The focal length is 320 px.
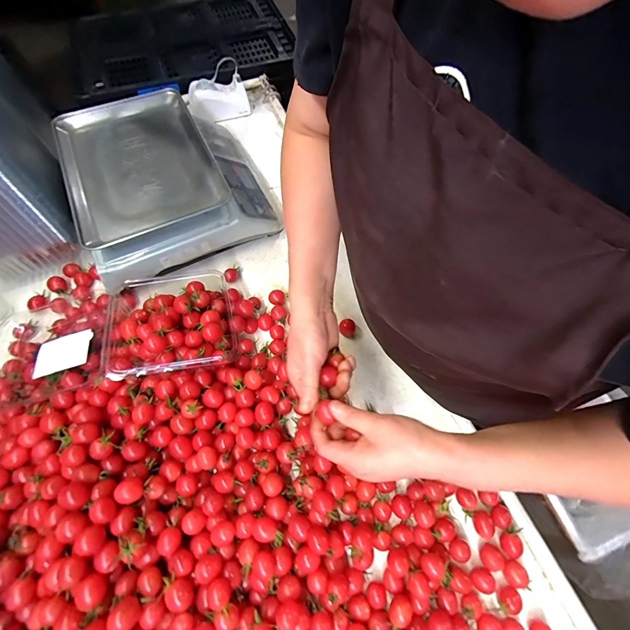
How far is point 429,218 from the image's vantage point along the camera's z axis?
224mm

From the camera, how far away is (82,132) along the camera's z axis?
1.928 feet

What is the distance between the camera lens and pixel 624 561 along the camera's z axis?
0.793 m

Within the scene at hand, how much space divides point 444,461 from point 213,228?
1.569ft

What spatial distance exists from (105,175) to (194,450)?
0.477 meters

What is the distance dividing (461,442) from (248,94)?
0.878m

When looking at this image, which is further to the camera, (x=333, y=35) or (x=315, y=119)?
(x=315, y=119)

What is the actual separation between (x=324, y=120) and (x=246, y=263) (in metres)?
0.326

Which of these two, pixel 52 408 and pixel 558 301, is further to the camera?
pixel 52 408

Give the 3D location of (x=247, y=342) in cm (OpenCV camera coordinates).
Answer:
(-11.3, 4.7, 53.4)

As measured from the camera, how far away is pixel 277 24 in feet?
2.989

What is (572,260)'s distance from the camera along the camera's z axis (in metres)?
0.161

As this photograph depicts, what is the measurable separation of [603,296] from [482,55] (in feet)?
0.450

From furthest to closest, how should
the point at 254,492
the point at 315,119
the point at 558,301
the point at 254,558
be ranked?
the point at 254,492
the point at 254,558
the point at 315,119
the point at 558,301

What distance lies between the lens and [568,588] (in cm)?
40.6

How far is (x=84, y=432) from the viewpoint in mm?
413

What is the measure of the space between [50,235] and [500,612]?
2.776 feet

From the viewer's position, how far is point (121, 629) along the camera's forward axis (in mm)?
328

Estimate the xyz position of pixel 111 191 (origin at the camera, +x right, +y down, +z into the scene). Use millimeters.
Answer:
(-336, -204, 523)

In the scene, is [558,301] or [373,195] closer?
[558,301]

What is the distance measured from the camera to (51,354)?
0.466 meters

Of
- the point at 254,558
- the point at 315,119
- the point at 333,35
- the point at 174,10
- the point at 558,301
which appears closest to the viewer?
the point at 558,301

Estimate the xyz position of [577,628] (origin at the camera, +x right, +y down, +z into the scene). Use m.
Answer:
(0.330, 0.394, 0.398)
